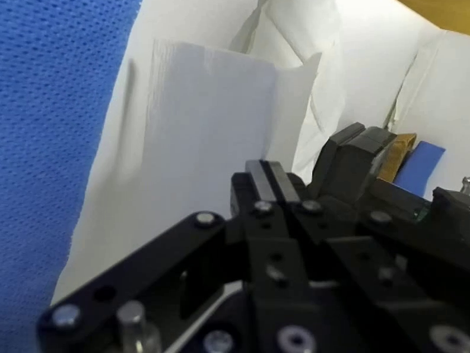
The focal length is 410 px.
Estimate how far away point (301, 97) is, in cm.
18.3
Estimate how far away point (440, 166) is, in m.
1.36
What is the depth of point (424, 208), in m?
0.68
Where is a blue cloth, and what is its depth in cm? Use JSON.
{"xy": [419, 164], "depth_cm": 133.9}
